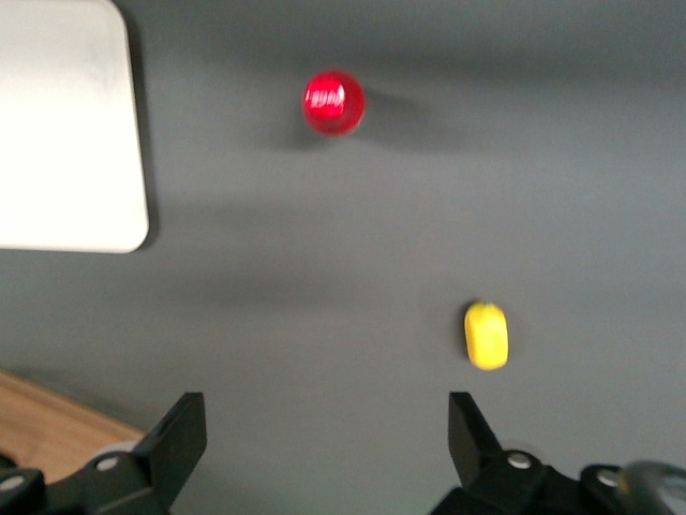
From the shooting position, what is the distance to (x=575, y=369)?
0.520 metres

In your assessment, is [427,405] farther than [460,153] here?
Yes

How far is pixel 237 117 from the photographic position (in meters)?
0.439

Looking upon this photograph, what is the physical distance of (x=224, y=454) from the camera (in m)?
0.572

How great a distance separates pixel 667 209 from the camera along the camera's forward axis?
1.501 ft

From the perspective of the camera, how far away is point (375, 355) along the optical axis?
52.0cm

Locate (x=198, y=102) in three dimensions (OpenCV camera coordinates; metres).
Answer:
(-0.158, -0.165, 0.436)

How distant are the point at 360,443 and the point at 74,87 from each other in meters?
0.547

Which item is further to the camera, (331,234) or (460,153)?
(331,234)

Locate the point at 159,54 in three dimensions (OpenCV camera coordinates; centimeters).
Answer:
(-19.5, -21.0, 42.2)

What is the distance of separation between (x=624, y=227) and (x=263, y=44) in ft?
1.451

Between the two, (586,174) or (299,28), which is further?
(586,174)

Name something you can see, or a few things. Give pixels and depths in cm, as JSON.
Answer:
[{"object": "red disc", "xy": [333, 104], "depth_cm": 26.2}, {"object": "tray", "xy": [64, 129], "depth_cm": 44.6}]

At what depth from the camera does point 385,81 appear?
1.394 feet

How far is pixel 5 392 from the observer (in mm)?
518

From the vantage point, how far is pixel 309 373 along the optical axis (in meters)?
0.531

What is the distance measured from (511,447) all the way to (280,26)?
1.935 ft

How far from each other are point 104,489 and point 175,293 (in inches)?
17.53
